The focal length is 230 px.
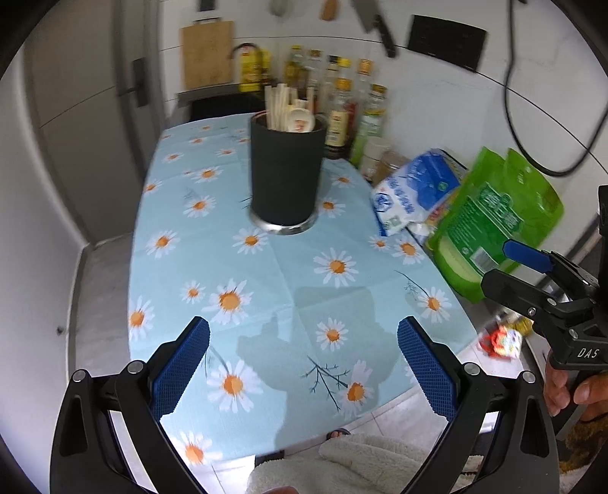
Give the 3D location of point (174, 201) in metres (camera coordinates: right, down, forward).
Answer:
(-0.249, -0.100, 0.389)

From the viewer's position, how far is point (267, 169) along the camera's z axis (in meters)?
0.287

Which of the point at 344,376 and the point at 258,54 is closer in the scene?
the point at 344,376

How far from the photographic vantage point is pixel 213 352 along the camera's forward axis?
23.8 centimetres

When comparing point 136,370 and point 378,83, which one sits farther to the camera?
point 378,83

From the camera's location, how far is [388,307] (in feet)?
0.976

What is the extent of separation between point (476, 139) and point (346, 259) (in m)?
0.295

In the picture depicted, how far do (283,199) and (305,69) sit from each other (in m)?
0.504

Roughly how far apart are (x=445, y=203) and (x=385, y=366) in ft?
0.862

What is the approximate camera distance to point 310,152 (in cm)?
27.4

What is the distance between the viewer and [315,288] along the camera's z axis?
307 millimetres

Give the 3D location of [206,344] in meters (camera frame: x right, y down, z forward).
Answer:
(-0.049, 0.045, 0.103)

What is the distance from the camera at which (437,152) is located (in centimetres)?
34.1

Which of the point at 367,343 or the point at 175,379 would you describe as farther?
the point at 367,343

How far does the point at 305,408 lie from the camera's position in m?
0.210

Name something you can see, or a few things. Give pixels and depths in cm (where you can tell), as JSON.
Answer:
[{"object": "cutting board", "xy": [207, 53]}, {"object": "green bag", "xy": [497, 224], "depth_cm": 24.5}, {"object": "pale spoon", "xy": [301, 122], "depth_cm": 30.5}, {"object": "black cylindrical utensil holder", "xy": [285, 171], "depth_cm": 28.6}, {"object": "daisy-print tablecloth", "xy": [266, 289], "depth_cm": 29.9}, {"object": "blue-and-white bag", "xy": [410, 194], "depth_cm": 37.3}]

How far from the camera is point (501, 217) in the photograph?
23.9cm

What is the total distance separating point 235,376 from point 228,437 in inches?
2.83
